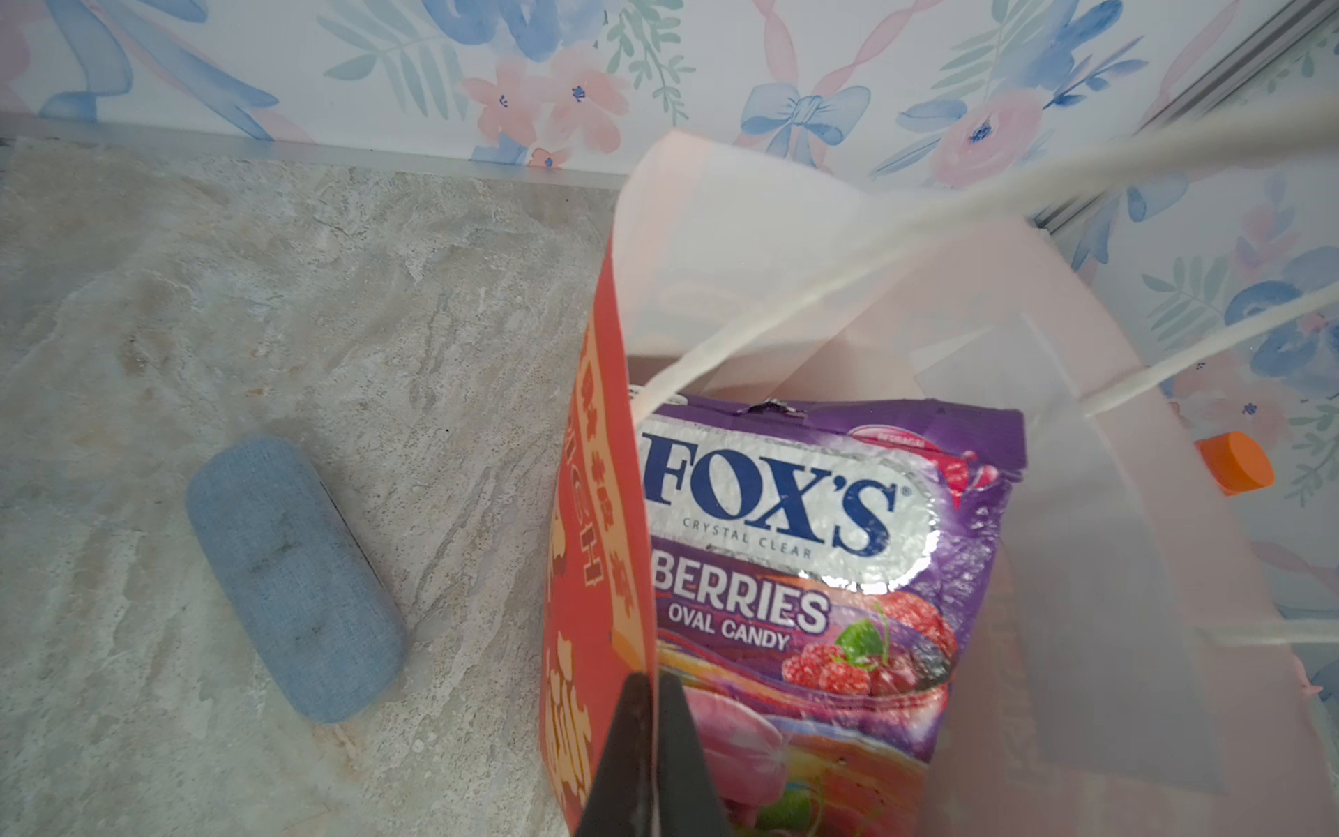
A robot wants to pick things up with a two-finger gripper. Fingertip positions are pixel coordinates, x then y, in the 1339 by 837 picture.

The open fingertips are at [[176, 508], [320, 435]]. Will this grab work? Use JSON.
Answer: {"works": false, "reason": "off_balance"}

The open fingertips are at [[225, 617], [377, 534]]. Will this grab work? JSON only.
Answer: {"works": true}

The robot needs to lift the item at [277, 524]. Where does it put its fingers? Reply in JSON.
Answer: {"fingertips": [[227, 626], [379, 531]]}

